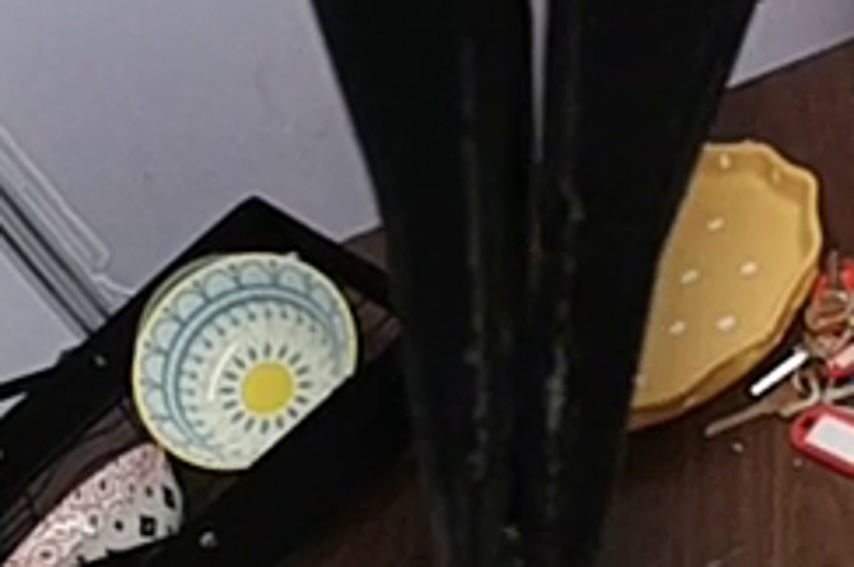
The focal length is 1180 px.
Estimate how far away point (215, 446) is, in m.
0.602
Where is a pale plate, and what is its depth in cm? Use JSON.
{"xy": [250, 334], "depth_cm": 63.9}
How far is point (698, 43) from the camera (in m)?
0.086
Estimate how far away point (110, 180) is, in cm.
91.9
